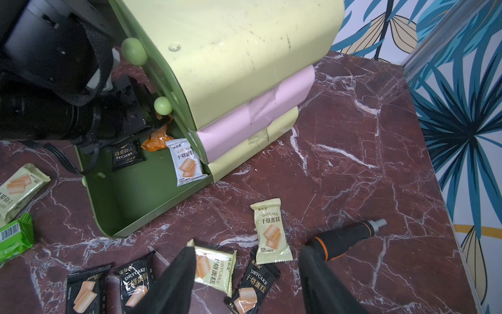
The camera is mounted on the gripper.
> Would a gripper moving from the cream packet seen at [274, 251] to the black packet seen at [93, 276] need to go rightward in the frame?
no
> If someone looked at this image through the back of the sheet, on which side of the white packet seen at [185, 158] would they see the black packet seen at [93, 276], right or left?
right
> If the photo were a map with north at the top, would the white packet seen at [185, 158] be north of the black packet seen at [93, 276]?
yes
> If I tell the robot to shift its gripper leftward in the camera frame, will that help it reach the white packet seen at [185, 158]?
yes
